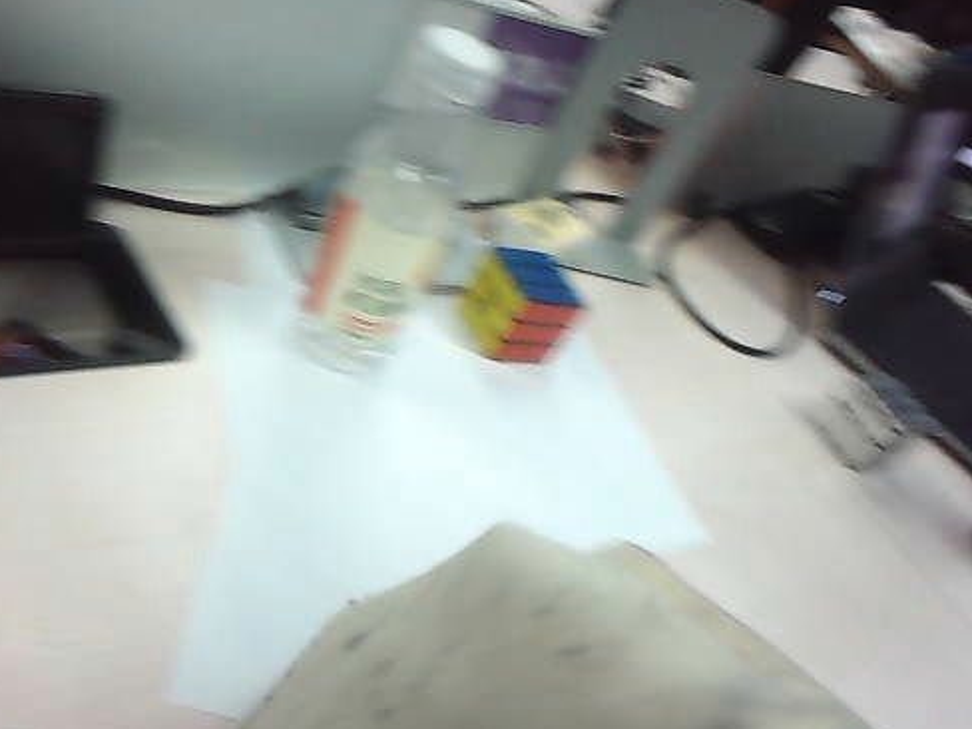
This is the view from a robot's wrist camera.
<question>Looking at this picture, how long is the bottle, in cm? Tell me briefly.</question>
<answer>Approximately 20.3 centimeters.</answer>
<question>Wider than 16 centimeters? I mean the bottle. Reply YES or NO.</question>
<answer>NO</answer>
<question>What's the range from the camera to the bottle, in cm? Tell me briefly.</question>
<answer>The bottle sits about 48.0 centimeters away.</answer>
